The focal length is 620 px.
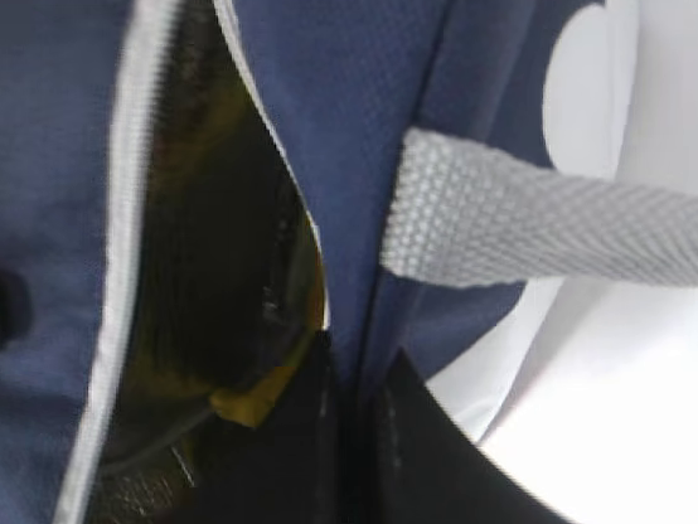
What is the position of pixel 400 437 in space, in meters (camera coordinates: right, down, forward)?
(0.007, 0.023, 0.081)

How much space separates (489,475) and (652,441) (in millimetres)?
232

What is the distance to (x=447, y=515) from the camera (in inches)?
2.52

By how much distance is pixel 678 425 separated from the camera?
261mm

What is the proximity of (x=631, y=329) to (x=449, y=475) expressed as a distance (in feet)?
0.749

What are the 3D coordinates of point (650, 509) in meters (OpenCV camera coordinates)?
(0.130, 0.107, 0.270)

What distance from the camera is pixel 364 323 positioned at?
0.324 ft

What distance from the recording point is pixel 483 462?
76 millimetres

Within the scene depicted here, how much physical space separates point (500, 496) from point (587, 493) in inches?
9.97

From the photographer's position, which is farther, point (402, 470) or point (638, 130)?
point (638, 130)

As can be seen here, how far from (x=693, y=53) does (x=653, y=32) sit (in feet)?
0.062

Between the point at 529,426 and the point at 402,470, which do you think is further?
the point at 529,426

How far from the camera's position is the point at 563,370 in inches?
11.51

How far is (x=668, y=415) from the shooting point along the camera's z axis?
0.264 m

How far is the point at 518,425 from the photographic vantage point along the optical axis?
0.309m

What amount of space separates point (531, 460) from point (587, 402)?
4.3 centimetres

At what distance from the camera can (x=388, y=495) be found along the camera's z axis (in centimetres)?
6.9

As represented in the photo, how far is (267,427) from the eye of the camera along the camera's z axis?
0.084 metres

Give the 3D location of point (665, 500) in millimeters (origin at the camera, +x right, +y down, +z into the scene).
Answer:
(134, 101, 265)
